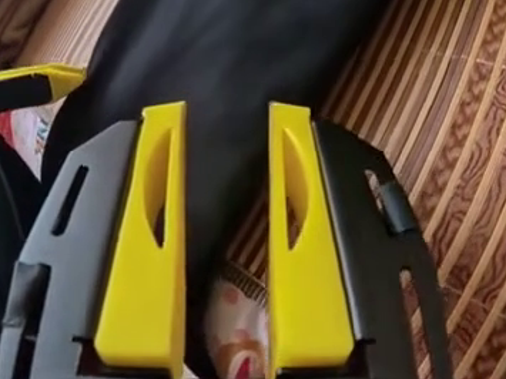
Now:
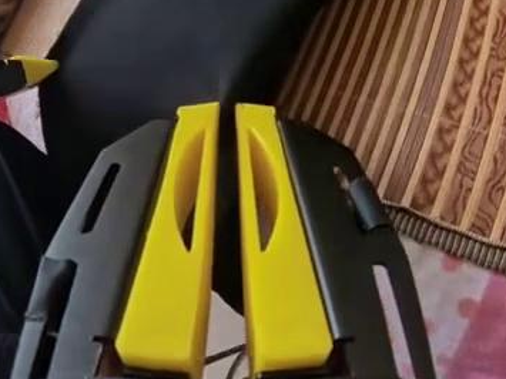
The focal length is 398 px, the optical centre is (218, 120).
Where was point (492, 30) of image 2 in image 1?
[468, 157]
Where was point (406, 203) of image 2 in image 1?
hidden
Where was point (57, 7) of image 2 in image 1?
[63, 42]
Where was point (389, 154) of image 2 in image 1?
hidden
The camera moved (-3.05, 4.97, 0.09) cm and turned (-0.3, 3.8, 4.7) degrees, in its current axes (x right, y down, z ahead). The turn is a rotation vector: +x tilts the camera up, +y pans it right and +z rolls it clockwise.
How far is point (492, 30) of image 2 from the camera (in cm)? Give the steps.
Match in image 1: (468, 157)
Lens distortion: too large to triangulate
Depth ≈ 16.1 cm
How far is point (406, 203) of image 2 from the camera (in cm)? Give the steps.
Match in image 1: hidden, so can't triangulate
Depth ≈ 16.1 cm
